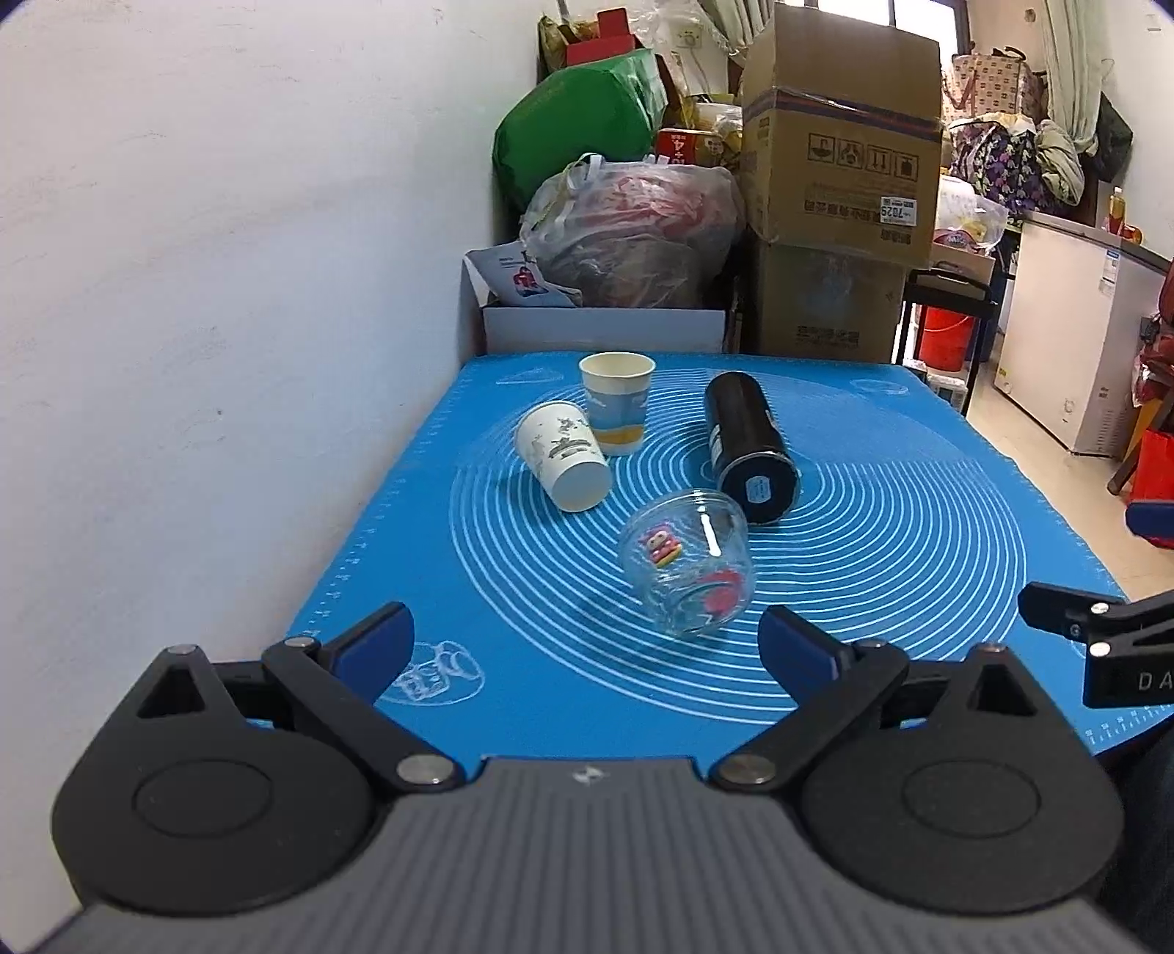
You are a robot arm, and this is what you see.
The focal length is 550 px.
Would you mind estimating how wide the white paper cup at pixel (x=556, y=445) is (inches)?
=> 2.2in
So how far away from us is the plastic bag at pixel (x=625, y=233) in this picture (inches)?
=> 29.9in
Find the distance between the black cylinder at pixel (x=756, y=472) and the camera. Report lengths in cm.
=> 39.3cm
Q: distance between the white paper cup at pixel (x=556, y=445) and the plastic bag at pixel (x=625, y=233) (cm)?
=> 48.3cm
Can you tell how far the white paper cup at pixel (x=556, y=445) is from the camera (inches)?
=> 16.8in
